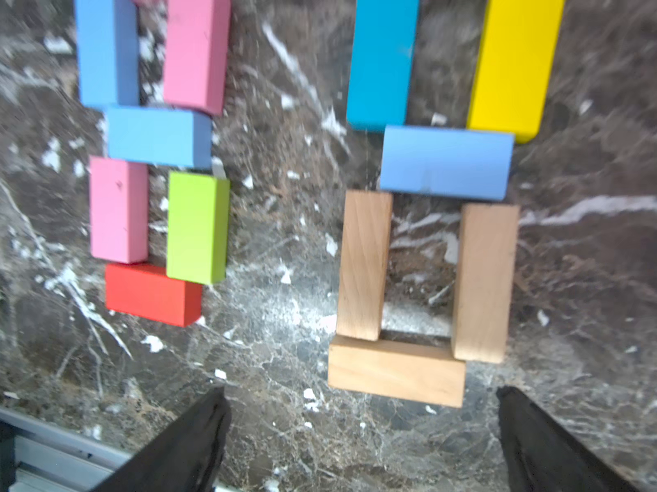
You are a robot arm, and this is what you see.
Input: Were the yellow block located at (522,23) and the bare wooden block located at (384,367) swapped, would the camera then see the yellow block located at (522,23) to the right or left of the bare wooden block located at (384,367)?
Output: Left
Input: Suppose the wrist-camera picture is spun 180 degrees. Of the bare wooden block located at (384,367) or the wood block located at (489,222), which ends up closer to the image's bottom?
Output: The wood block
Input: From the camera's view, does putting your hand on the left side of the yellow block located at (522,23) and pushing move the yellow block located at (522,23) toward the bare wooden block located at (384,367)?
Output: No
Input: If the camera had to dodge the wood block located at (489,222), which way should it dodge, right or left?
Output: Left
